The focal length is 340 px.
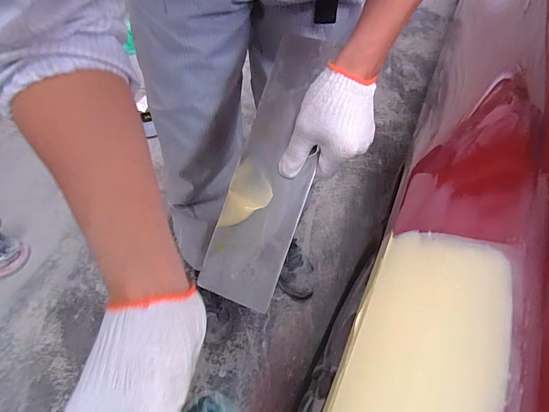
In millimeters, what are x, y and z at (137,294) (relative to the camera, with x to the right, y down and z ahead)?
(-85, 55, 211)

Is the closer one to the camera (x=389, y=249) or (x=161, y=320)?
(x=161, y=320)

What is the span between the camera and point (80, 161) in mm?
244

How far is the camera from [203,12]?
0.462m

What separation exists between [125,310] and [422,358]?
0.595ft

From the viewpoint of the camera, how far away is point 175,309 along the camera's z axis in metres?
0.220

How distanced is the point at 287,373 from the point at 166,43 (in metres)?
0.799

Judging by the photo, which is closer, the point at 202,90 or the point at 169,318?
the point at 169,318

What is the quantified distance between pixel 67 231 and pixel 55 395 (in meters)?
0.506

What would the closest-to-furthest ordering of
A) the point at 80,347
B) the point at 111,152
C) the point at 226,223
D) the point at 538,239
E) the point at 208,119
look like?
the point at 538,239 → the point at 111,152 → the point at 226,223 → the point at 208,119 → the point at 80,347

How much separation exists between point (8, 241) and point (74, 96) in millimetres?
1004

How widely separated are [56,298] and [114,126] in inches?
36.02

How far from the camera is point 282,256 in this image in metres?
0.421

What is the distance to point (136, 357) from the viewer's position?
0.640ft

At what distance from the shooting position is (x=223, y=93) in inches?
21.77

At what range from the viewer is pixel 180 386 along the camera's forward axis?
0.662ft

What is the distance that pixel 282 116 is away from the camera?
1.429ft

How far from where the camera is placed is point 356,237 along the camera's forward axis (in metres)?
1.153

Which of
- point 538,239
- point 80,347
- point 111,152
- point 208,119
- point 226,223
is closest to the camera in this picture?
point 538,239

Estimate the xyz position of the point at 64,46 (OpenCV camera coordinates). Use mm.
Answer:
(-152, -115, 243)

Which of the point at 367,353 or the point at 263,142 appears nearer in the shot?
the point at 367,353

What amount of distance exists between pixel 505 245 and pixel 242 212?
0.935ft

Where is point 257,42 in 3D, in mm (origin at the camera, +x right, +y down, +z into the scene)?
(-30, -288, 601)
